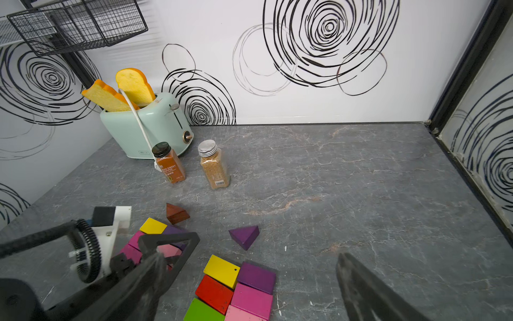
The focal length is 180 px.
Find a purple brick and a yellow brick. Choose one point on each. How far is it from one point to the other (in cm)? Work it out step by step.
Purple brick: at (257, 278), depth: about 29.4 cm
Yellow brick: at (220, 269), depth: about 31.3 cm
Difference across the image: about 6.5 cm
Depth difference = 31.3 - 29.4 = 1.9 cm
Straight-line distance = sqrt(difference across the image^2 + depth difference^2) = sqrt(6.5^2 + 1.9^2) = 6.8 cm
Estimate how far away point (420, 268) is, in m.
0.278
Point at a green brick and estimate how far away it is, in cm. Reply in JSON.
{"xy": [200, 310], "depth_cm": 27.6}
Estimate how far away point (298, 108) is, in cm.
60.9
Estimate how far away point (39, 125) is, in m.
0.607
